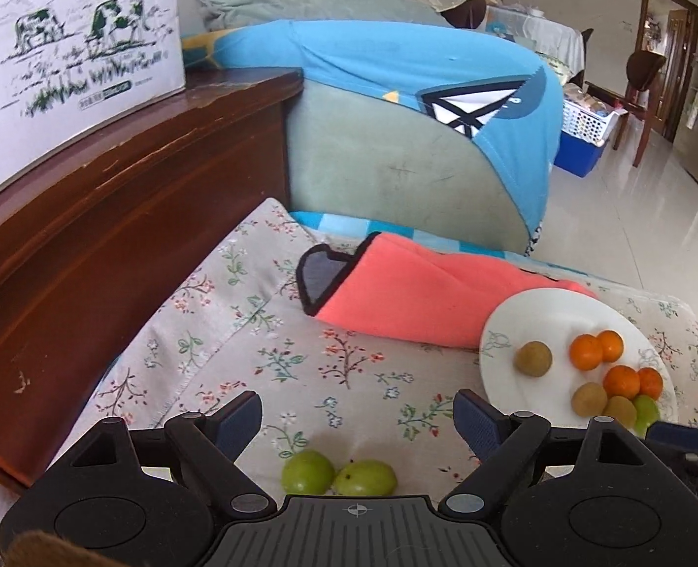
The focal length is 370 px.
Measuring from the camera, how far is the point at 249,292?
33.0 centimetres

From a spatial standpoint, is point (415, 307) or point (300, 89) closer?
point (415, 307)

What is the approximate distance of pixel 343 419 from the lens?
24.5cm

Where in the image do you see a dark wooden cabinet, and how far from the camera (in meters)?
(111,223), 0.219 meters

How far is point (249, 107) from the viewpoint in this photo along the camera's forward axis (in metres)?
0.311

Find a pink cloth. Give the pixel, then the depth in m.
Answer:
(421, 301), 0.305 m

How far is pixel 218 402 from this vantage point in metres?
0.253

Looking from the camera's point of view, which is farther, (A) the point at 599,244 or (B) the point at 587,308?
(A) the point at 599,244

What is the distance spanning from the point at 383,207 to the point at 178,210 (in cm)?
25.5

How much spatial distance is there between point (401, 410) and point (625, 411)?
177 mm

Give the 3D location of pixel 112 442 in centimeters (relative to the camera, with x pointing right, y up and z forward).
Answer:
(-6.2, -4.0, 7.5)

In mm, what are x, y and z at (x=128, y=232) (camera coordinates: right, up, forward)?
(-164, 40, 237)

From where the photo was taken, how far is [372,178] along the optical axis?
0.436m

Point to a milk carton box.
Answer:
(61, 66)

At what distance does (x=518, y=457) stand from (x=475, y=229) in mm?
383

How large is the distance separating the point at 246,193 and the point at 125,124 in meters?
0.167

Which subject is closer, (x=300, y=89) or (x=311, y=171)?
(x=300, y=89)

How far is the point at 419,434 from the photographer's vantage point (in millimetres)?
235

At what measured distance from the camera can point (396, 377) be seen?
0.898 feet

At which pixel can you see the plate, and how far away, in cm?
(520, 321), 29.9 cm

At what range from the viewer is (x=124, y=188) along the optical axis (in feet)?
0.726
